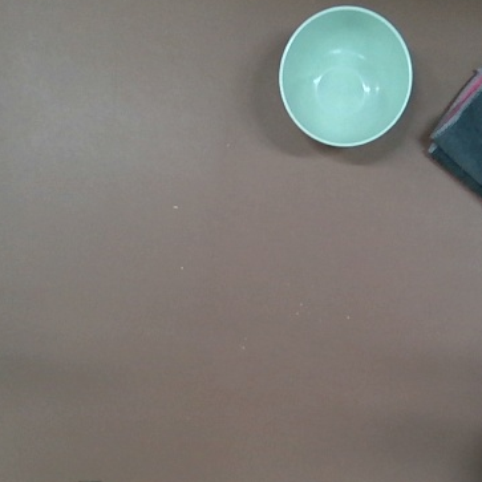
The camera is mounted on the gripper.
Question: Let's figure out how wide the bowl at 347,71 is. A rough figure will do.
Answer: approximately 12 centimetres

